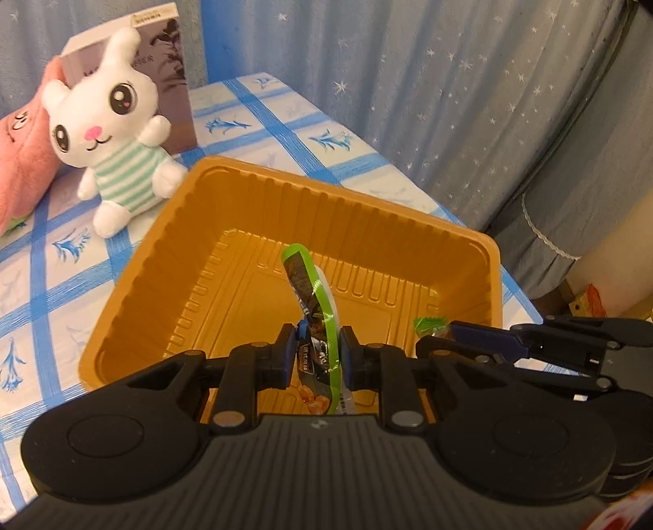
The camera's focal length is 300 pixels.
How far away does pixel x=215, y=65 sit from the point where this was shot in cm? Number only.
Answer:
46.0
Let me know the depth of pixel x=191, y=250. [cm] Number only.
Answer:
23.9
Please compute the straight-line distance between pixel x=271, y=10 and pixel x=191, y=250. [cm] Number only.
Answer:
46.9
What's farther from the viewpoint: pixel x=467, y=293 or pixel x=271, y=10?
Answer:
pixel x=271, y=10
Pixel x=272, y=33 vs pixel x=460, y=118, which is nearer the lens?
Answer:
pixel x=272, y=33
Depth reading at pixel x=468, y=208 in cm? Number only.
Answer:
114.7
